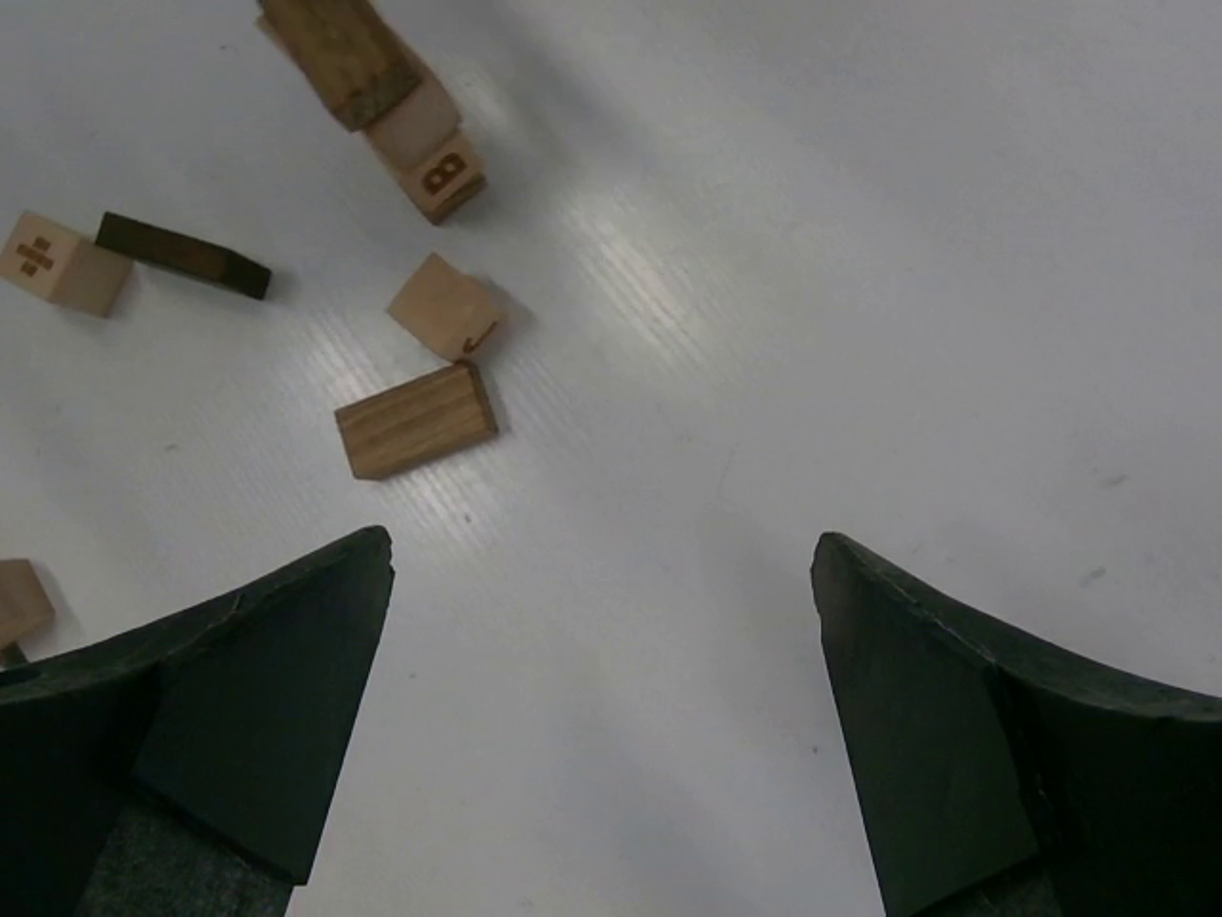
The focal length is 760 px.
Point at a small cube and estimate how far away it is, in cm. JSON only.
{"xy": [451, 314], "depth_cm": 28.3}
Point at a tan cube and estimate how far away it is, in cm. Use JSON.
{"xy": [48, 258], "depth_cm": 30.5}
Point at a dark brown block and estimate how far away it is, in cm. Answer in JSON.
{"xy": [167, 249], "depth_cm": 29.9}
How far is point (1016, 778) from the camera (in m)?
0.071
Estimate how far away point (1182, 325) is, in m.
0.280
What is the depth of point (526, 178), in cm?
31.3
